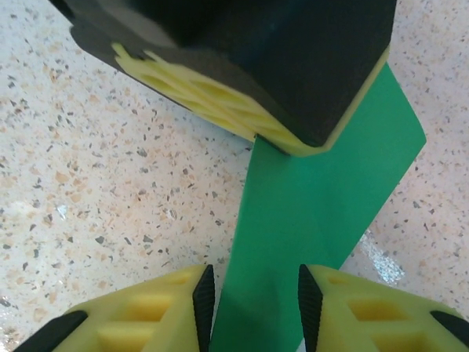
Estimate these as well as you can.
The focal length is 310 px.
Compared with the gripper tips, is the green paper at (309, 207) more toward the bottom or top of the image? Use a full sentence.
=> The green paper at (309, 207) is closer to the top edge than the gripper tips.
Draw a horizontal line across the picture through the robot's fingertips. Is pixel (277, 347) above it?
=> No.
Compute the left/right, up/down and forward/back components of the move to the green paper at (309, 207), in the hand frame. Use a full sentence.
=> In the tool frame, the green paper at (309, 207) is offset from the fingertips by 0.8 in right, 0.2 in up and 1.3 in forward.
